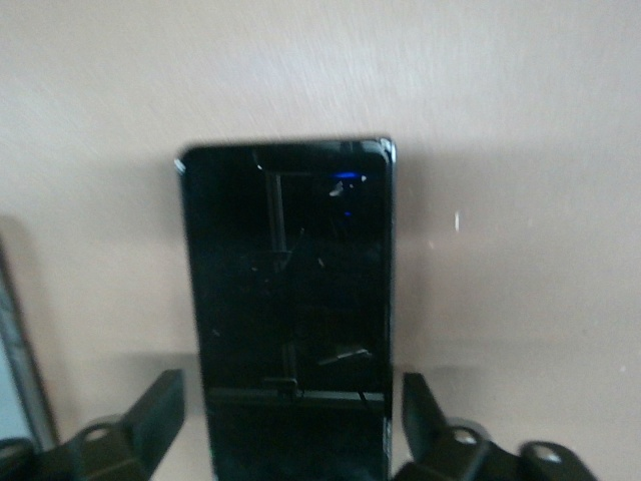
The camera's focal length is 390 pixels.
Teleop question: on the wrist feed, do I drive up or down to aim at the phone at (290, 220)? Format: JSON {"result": "up"}
